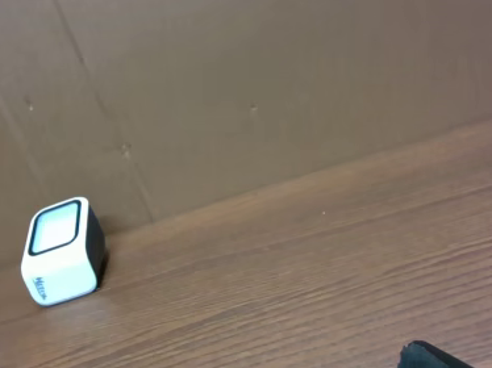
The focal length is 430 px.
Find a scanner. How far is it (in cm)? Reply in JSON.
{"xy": [59, 251], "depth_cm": 52.6}
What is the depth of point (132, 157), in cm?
63.6
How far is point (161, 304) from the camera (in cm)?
46.5
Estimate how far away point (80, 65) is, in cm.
58.2
